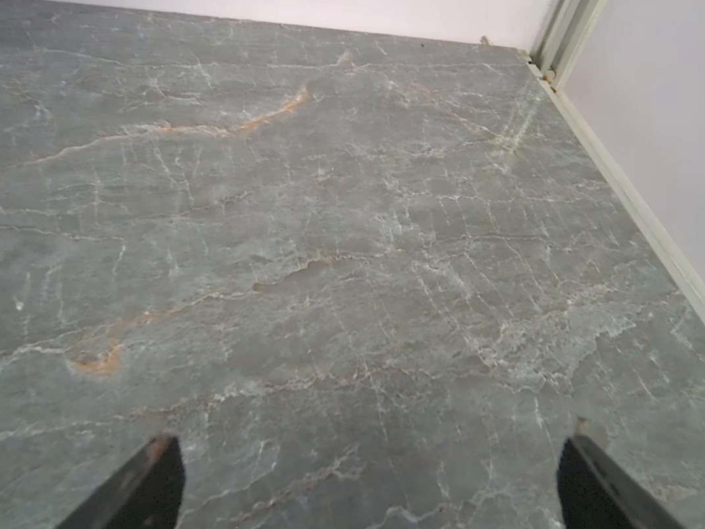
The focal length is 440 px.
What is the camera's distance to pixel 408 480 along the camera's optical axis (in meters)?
0.182

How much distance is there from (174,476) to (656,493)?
0.194 metres

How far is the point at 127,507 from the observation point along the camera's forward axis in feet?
0.285

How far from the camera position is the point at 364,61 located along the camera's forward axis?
369mm

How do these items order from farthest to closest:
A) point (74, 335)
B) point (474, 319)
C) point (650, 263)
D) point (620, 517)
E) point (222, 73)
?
point (222, 73) → point (650, 263) → point (474, 319) → point (74, 335) → point (620, 517)

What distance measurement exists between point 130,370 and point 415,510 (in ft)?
0.413

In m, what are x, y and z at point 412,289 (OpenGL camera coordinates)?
(0.032, -0.011, -0.235)

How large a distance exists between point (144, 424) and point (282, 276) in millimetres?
84

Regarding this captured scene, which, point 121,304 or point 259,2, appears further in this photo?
point 259,2

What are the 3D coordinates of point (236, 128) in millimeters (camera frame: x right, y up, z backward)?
(-78, 86, -292)

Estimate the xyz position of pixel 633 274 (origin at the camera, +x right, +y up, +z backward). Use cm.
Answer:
(17.2, -0.5, -26.5)

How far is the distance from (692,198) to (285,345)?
0.289 metres

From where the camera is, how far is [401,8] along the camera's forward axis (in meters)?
0.391

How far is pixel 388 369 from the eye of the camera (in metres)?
0.208

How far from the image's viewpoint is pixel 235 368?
19.8 cm

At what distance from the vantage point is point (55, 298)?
0.206 metres

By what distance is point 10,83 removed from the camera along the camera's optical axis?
28.8 centimetres

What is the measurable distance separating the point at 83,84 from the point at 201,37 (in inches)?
4.07

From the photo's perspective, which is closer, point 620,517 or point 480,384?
point 620,517

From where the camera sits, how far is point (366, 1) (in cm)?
38.4

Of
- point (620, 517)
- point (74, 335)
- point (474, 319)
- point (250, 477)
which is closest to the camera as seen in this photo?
point (620, 517)

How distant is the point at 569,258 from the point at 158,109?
281mm

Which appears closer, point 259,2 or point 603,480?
point 603,480
